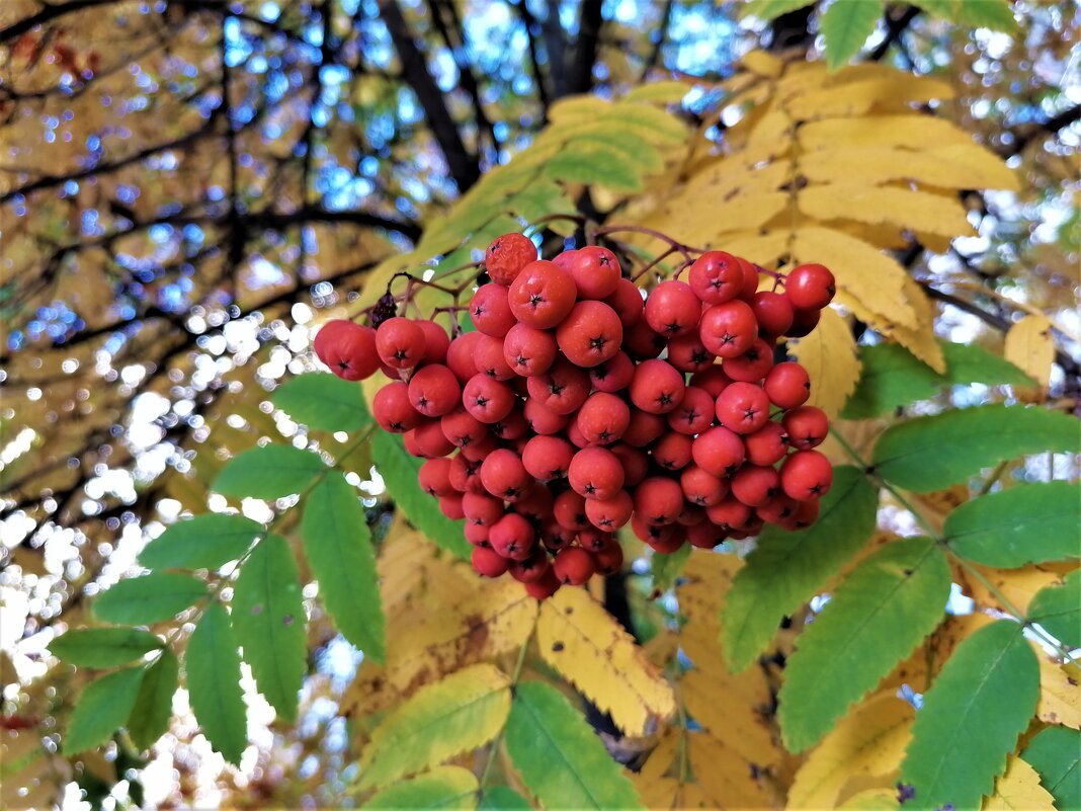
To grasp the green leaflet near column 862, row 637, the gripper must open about 0.6 inches.
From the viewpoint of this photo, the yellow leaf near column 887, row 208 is 8.2 inches away.
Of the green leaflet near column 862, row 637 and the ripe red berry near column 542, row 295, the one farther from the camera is the green leaflet.
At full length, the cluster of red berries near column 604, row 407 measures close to 3.3 inches.
